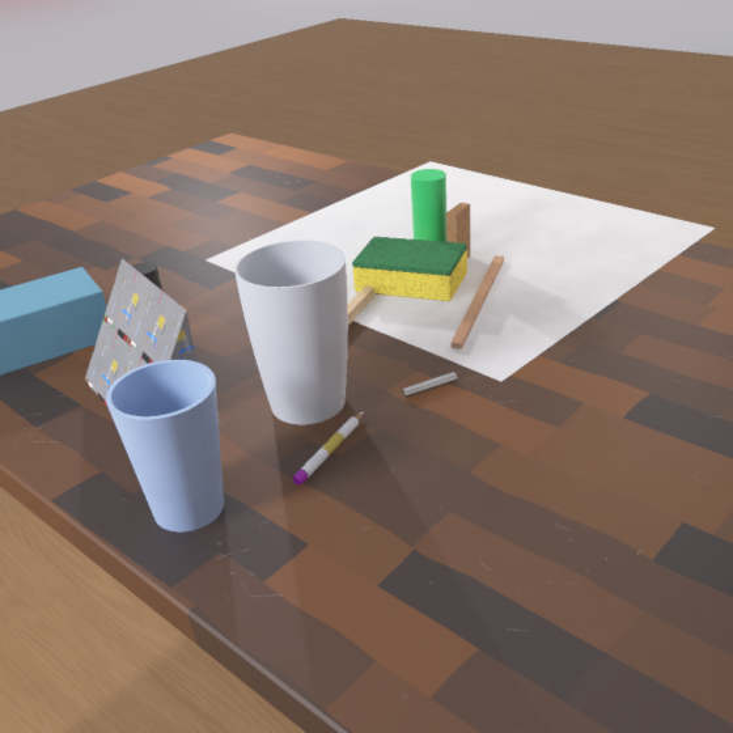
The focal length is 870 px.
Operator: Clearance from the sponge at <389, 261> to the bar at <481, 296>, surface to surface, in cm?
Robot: 2.0 cm
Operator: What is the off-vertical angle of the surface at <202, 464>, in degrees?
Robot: 6°
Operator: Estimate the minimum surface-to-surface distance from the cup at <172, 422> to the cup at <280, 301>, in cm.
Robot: 6.9 cm
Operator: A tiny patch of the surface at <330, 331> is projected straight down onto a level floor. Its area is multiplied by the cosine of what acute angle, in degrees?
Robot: 86°
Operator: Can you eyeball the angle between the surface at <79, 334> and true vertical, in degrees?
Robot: 0°
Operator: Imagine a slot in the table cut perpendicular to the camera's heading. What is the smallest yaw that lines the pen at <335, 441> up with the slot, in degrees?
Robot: 60°
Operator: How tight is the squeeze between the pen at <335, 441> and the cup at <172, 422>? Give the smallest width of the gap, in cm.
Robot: 4.9 cm
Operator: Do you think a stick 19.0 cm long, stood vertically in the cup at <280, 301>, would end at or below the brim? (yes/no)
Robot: no
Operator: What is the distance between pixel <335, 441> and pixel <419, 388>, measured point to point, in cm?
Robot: 9.4 cm
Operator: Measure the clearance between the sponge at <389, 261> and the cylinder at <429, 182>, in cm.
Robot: 1.9 cm
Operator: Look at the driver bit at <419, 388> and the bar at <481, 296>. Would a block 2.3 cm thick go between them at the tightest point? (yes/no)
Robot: yes
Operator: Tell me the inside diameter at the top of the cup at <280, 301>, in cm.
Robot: 7.8 cm
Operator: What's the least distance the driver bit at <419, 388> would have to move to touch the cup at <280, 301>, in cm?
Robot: 4.6 cm
